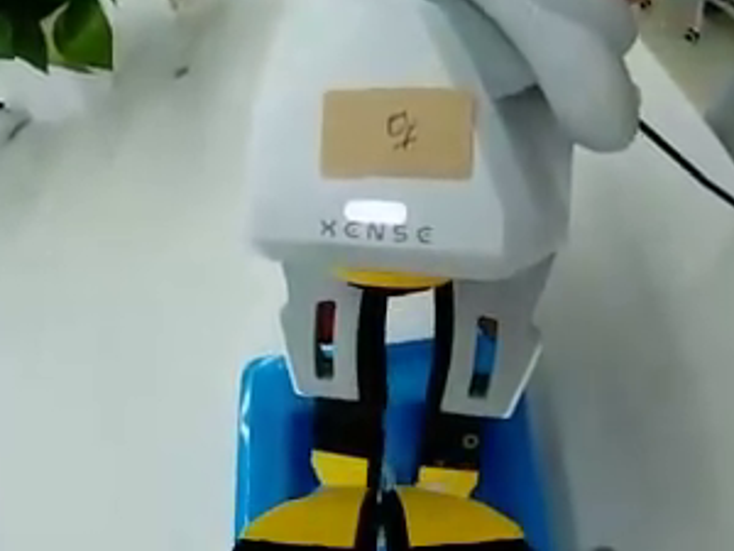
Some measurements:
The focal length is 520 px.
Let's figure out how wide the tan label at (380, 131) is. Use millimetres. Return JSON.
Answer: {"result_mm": 15}
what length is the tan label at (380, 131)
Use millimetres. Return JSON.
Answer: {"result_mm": 26}
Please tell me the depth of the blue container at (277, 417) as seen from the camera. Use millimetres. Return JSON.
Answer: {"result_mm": 237}
